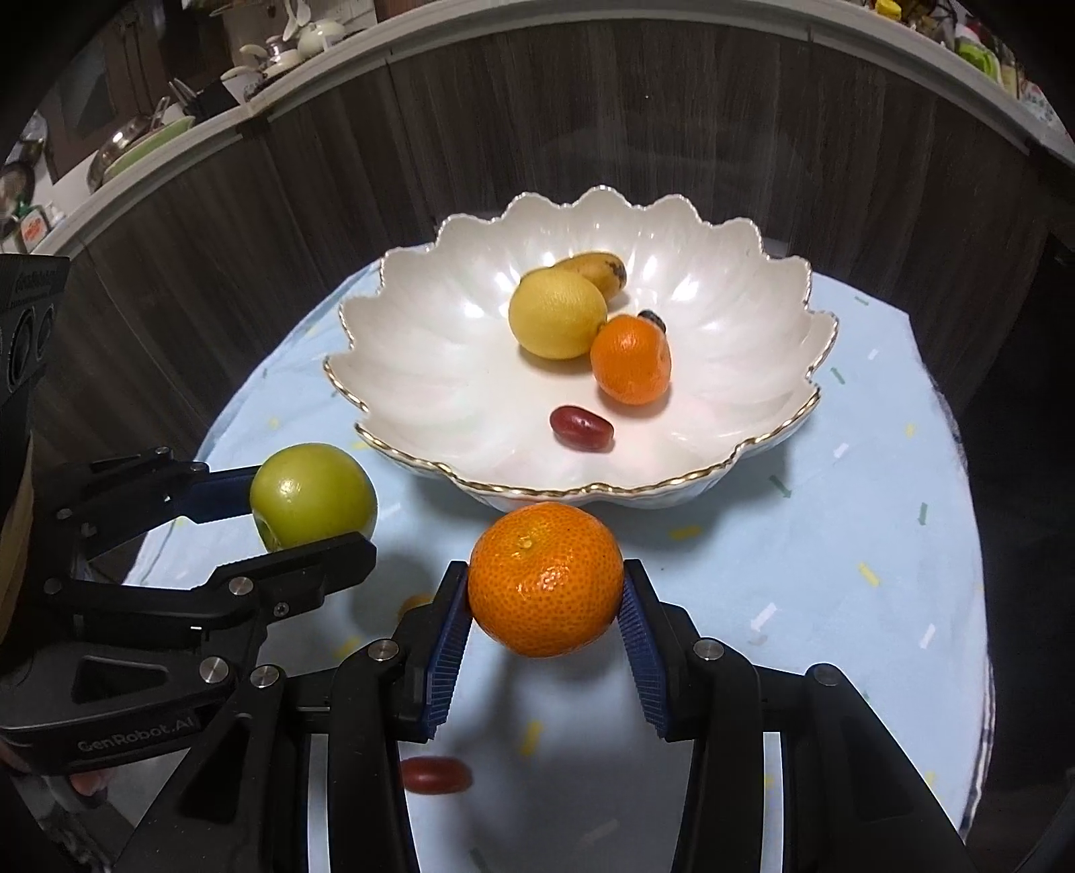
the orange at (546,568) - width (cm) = 4.1
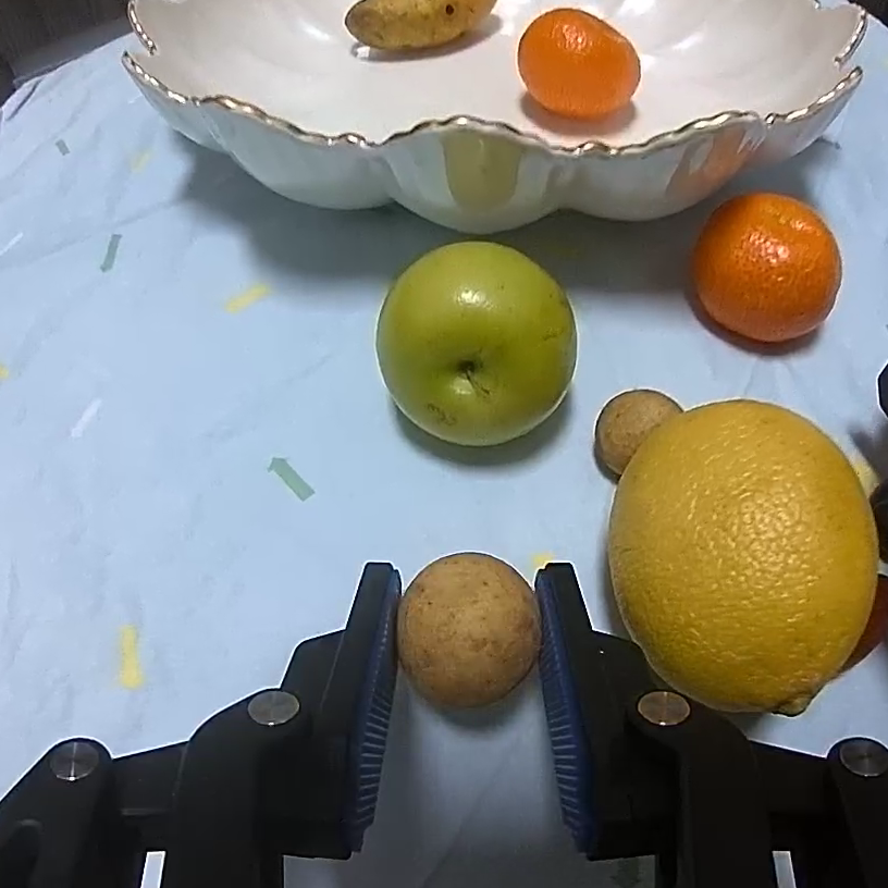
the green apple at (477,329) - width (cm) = 4.5
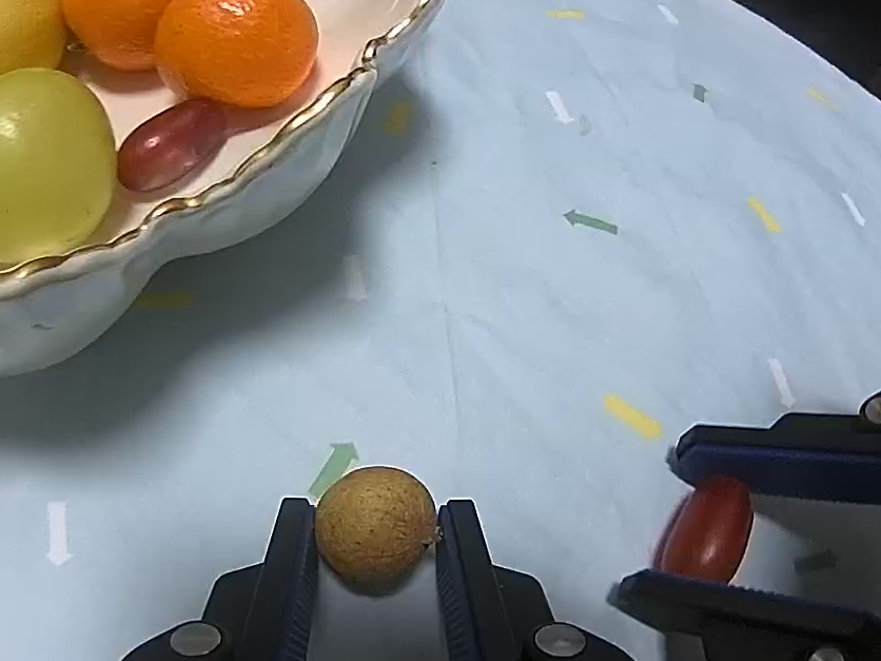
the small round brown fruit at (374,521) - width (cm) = 2.1
